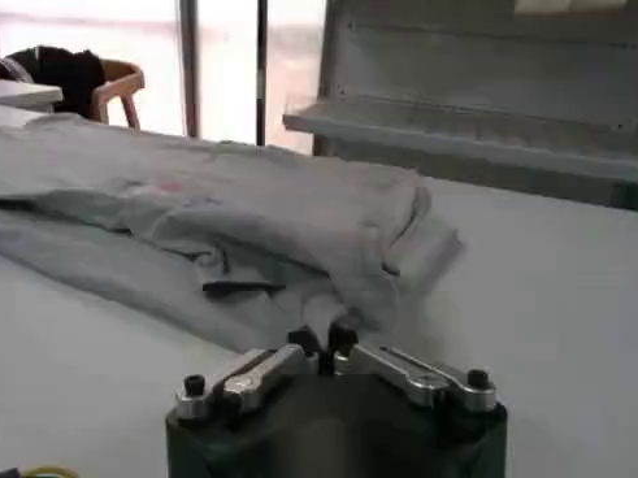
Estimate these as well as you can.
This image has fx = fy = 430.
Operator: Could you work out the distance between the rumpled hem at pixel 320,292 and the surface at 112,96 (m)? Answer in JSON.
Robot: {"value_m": 1.483}
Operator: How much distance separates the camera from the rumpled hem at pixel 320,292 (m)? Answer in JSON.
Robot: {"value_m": 0.270}
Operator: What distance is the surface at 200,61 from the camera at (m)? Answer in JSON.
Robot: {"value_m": 1.801}
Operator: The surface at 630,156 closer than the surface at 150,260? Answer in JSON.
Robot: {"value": false}
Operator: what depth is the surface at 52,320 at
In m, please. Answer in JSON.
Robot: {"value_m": 0.226}
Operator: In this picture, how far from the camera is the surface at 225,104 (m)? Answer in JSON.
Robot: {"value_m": 1.831}
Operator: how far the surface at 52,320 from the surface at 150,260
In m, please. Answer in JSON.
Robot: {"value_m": 0.078}
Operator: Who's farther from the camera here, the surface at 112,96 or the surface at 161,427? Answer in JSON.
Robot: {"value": "surface at 112,96"}
